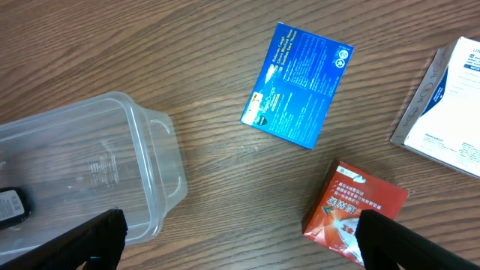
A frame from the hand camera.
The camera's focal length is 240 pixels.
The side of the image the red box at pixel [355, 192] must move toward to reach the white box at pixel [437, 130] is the right.
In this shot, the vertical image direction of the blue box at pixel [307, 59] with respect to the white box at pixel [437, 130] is up.
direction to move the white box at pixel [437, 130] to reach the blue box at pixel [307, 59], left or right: left
